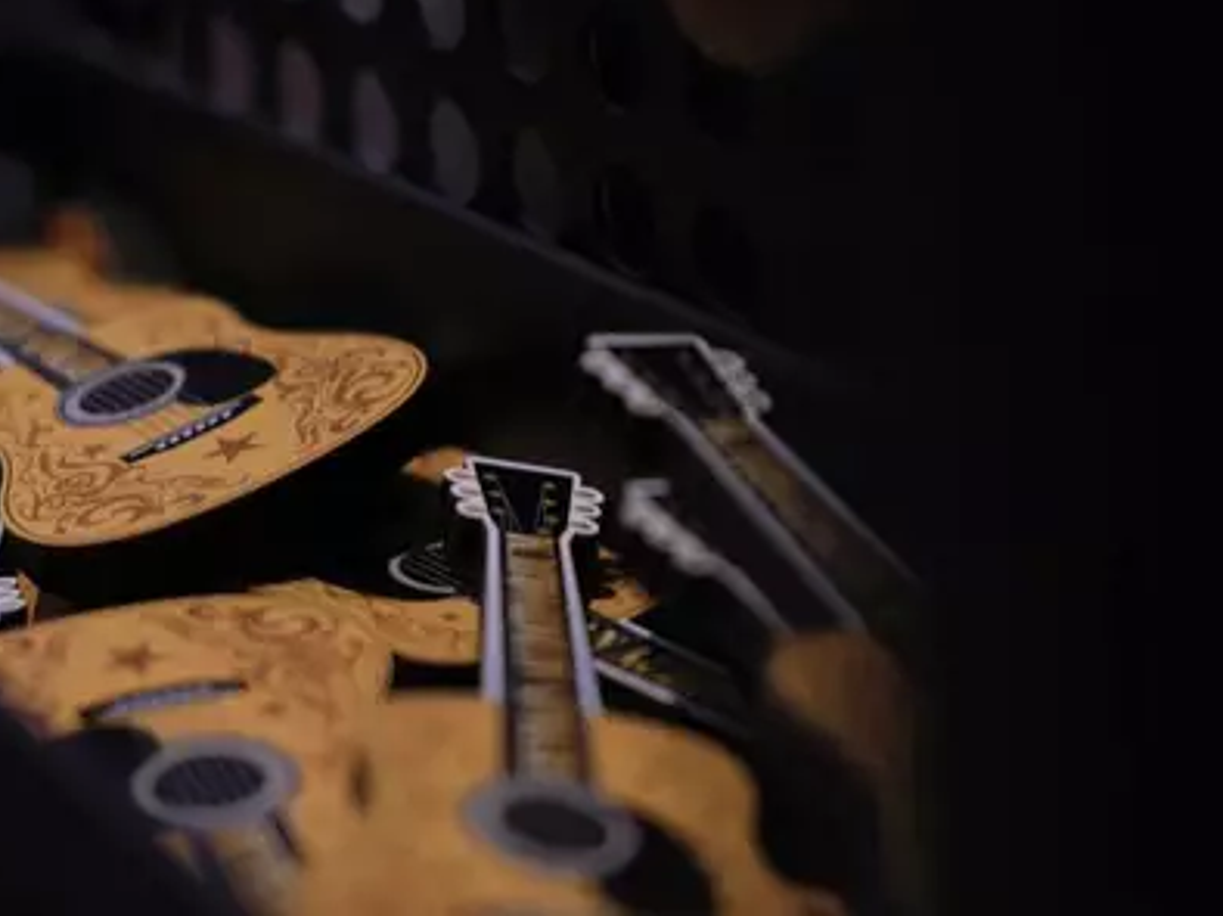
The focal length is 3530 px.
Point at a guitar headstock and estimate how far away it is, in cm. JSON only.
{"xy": [675, 377], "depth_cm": 23.9}
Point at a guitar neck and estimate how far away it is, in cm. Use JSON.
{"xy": [538, 656], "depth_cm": 21.4}
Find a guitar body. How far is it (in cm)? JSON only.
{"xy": [203, 464], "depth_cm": 23.7}
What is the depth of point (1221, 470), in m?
0.16
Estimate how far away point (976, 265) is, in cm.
15.5
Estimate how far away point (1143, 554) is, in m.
0.16
